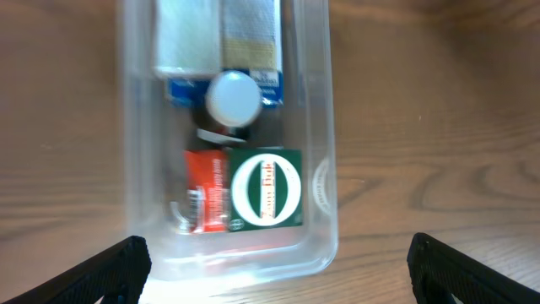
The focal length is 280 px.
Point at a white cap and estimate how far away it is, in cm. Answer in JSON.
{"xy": [233, 97], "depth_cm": 15.6}
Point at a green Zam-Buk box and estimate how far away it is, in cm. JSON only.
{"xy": [265, 170], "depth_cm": 22.6}
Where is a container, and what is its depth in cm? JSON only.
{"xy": [205, 264], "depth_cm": 25.8}
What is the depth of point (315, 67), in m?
0.294
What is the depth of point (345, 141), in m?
0.299
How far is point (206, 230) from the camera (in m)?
0.222
